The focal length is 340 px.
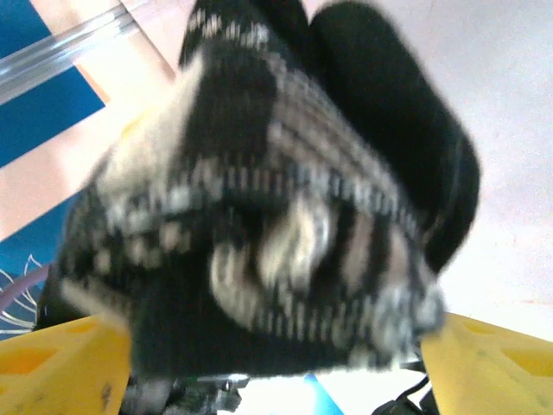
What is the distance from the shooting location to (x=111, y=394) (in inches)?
3.20

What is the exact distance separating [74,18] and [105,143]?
233 millimetres

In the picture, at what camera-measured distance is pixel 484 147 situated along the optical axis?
0.621ft

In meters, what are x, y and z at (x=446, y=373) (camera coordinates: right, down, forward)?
(0.042, 0.040, 0.082)

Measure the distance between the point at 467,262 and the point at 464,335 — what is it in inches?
8.66

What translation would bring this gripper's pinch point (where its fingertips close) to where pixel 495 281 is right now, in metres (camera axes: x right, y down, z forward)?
(0.164, 0.022, 0.158)

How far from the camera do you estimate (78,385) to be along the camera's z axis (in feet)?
0.225

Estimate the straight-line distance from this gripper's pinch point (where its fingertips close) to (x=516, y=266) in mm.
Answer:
208

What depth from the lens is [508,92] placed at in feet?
0.525

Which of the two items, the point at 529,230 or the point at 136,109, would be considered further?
the point at 136,109

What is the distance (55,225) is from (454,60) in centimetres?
65.9

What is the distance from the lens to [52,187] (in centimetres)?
61.2

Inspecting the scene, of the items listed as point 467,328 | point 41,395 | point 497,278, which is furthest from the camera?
point 497,278

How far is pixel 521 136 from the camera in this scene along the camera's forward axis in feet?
0.551

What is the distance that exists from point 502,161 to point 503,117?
2.8cm

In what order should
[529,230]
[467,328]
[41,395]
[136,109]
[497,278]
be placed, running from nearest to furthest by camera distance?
[41,395]
[467,328]
[529,230]
[497,278]
[136,109]

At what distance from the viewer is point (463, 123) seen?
0.191 metres

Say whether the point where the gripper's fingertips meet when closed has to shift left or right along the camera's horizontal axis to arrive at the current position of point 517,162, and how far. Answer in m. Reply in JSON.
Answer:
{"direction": "right", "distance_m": 0.127}

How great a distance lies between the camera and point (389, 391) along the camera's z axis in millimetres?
607

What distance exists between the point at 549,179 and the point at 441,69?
3.09 inches

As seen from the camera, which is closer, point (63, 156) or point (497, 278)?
point (497, 278)

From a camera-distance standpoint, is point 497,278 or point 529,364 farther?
point 497,278

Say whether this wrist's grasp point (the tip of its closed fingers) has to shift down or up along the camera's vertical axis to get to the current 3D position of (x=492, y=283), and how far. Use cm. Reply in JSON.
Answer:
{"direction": "down", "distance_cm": 2.4}

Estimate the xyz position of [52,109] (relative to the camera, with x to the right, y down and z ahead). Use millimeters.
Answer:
(-419, -185, 632)

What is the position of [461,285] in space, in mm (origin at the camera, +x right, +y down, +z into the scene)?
(162, 68, 292)

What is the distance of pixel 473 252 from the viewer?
0.825 feet

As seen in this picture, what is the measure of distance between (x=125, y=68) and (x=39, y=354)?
0.719 meters
